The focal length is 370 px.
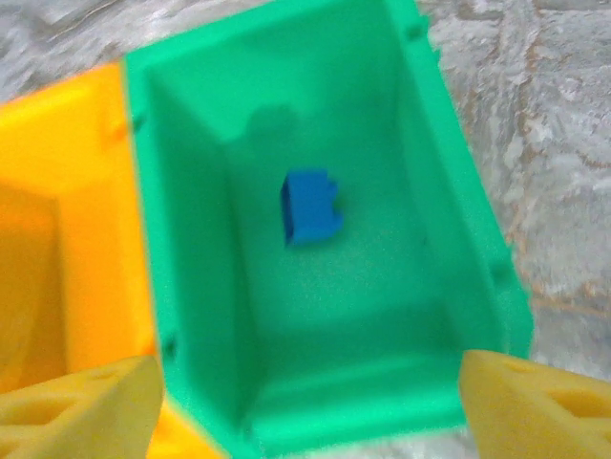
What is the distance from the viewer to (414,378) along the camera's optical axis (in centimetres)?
15.3

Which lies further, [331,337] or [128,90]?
[331,337]

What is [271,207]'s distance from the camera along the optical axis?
21.1cm

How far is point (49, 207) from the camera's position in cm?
23.5

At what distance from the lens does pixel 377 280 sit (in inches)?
7.62

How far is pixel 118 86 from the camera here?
0.512 feet

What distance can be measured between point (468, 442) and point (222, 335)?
0.415 ft

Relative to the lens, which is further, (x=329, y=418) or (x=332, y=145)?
(x=332, y=145)

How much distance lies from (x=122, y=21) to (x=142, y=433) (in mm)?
282

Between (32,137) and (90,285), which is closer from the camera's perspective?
(32,137)

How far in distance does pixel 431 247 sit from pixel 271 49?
11.7 cm

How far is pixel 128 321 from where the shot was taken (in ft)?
0.715

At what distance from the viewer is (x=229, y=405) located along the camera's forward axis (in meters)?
0.150

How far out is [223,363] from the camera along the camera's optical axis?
15.5 centimetres

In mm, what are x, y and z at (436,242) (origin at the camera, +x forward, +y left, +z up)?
(168, -59, -6)

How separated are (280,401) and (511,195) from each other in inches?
5.95

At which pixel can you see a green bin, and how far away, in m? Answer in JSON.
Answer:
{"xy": [406, 191], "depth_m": 0.198}

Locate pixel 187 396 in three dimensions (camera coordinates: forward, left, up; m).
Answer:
(0.127, 0.041, -0.057)
